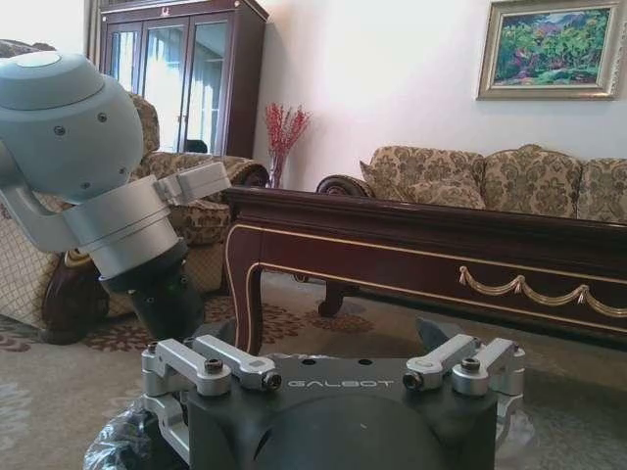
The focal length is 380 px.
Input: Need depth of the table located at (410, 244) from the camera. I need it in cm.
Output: 85.9 cm.
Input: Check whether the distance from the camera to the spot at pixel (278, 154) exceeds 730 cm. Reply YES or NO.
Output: NO.
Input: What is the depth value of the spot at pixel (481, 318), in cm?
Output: 186.4 cm.
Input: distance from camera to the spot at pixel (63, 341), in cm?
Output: 109.8 cm.
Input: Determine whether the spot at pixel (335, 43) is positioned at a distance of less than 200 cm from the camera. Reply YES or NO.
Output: NO.
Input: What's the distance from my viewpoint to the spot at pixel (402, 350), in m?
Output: 1.374 m.
